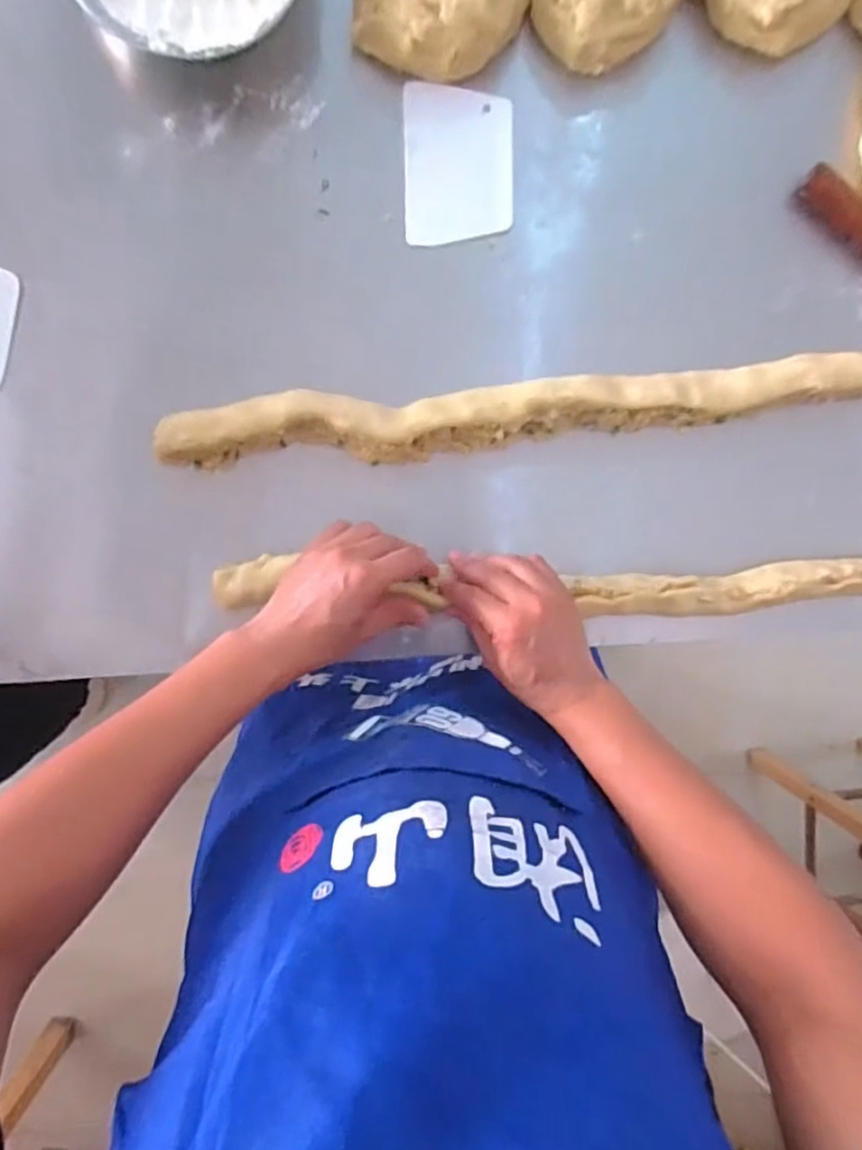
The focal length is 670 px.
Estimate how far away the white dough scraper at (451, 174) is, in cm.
58.1
